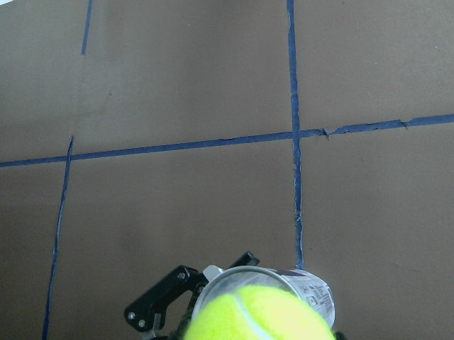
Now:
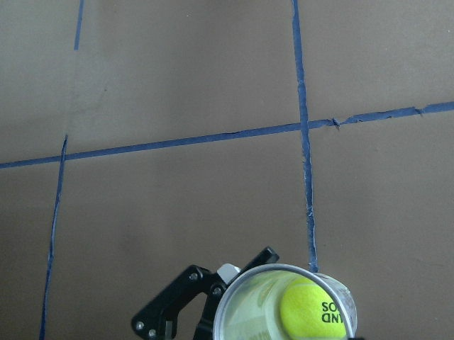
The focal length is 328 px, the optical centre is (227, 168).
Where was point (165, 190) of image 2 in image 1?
[164, 192]
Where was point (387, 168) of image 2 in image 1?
[372, 177]
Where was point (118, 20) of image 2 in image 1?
[124, 27]
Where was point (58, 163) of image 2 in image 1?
[64, 163]
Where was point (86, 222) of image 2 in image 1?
[90, 219]
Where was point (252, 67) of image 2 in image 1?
[249, 77]
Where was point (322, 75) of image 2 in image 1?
[314, 86]
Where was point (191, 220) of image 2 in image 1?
[187, 221]
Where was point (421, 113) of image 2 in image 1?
[406, 126]
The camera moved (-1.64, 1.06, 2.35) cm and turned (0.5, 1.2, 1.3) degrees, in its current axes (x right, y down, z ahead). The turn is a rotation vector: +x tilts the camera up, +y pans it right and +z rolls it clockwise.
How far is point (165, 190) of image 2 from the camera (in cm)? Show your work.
Same point in image 1: (164, 192)
Lens distortion: small
Without the rotation = (164, 192) rotated by (-0.5, -1.2, -1.3) degrees = (157, 196)
Disparity in x = 157 - 165 = -8 px, too small to triangulate
Depth ≈ 46.8 cm
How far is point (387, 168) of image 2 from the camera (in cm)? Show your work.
Same point in image 1: (372, 177)
Lens distortion: small
Without the rotation = (372, 177) rotated by (-0.5, -1.2, -1.3) degrees = (364, 177)
Disparity in x = 364 - 387 = -23 px
Pixels from centre = 364 - 227 = 137 px
Depth = (focal length · move right - pixels from centre · move ahead) / disparity = (328 · (-1.64) - 137 · 2.35) / (-23) = (-537.92 - 321.95) / (-23) = -859.87 / (-23) = 37.4 cm
